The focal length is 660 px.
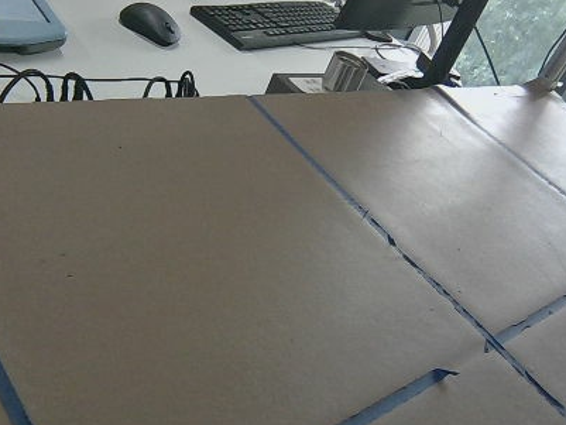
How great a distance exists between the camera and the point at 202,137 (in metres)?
0.680

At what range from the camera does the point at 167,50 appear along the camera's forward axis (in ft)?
3.418

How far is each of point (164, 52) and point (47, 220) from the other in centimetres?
58.6

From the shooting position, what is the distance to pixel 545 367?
0.601m

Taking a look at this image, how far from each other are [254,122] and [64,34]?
0.334m

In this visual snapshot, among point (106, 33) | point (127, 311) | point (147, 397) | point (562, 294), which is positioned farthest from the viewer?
point (106, 33)

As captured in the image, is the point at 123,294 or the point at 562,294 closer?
the point at 123,294

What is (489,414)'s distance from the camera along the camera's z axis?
0.526 m

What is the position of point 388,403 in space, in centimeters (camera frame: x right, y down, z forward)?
(7.8, 14.0, 49.4)

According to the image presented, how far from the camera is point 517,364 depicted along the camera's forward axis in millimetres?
590

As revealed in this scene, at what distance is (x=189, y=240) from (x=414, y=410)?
0.723ft

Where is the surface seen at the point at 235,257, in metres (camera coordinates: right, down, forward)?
(-0.040, 0.038, 0.554)

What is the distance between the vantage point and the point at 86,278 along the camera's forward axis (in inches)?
18.64

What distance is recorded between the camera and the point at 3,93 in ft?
2.099

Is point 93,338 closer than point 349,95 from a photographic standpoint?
Yes

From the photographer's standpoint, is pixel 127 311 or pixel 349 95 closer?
pixel 127 311

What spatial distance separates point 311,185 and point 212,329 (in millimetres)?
251

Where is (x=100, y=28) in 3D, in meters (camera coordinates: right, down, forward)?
(-0.285, -0.287, 1.010)

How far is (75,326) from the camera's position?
43.9 centimetres

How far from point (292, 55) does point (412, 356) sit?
799 millimetres

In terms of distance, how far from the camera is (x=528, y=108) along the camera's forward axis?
1202 millimetres

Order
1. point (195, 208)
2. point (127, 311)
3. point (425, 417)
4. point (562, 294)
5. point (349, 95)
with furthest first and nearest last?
point (349, 95)
point (562, 294)
point (195, 208)
point (425, 417)
point (127, 311)

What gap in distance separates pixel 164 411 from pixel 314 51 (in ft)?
3.231
